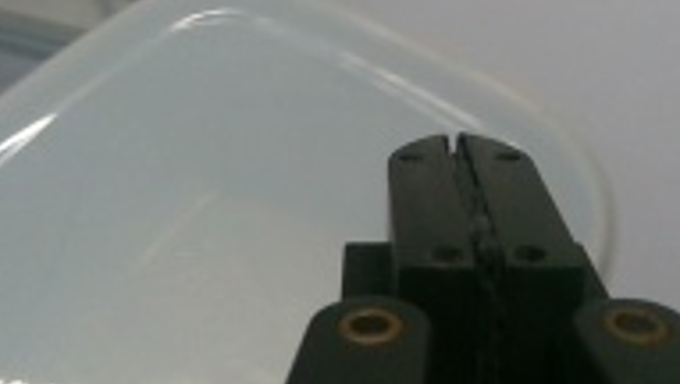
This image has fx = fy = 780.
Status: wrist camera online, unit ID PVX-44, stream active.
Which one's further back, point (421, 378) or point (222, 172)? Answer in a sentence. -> The more distant is point (222, 172).
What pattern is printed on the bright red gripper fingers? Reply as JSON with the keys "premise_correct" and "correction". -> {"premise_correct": false, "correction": "The gripper fingers are black, not bright red, and no printed pattern is visible on them."}
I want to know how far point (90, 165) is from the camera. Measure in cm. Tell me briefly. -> Looks like 22.5 centimetres.
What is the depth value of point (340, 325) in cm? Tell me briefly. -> Depth: 7.4 centimetres.
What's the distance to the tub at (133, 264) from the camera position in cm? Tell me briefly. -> Approximately 20.4 centimetres.
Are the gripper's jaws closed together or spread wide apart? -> The gripper's jaws are closed together.
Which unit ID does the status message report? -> The status message reports unit ID PVX-44.
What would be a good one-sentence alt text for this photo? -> A robot gripper hovers over a clear plastic container on a pale surface.
